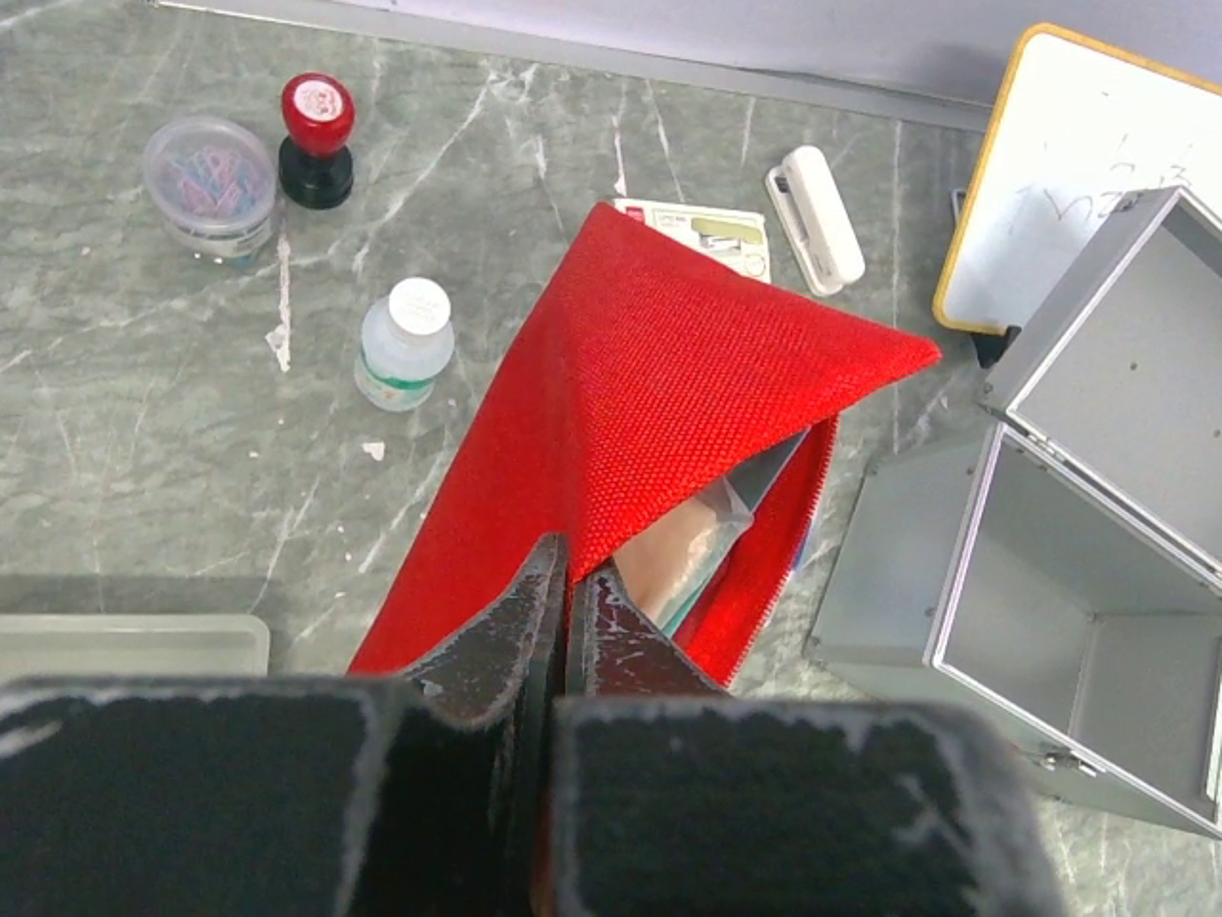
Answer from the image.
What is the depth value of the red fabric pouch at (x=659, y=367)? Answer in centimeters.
14.8 cm
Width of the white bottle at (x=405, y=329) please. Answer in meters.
0.043 m
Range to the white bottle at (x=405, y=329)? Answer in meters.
0.344 m
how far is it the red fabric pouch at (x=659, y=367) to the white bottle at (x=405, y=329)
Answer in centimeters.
22.7 cm
